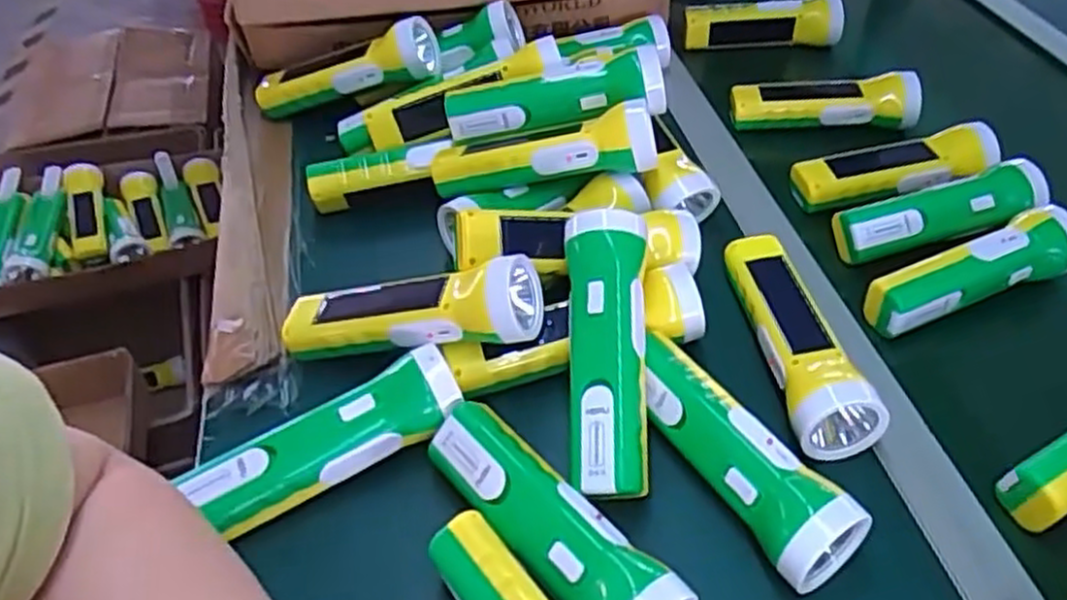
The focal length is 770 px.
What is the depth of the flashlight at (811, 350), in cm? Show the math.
Edges: (747, 236), (856, 455)
Actual size ≈ 16.0 cm
Apparent size = √((856 - 747)² + (455 - 236)²) = 245 px
Distance = focal length · actual size / apparent size = 770 · 16.0 / 245 = 50.3 cm
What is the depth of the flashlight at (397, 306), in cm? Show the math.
Edges: (283, 320), (544, 300)
Actual size ≈ 16.5 cm
Apparent size = √((544 - 283)² + (320 - 300)²) = 262 px
Distance = focal length · actual size / apparent size = 770 · 16.5 / 262 = 48.5 cm
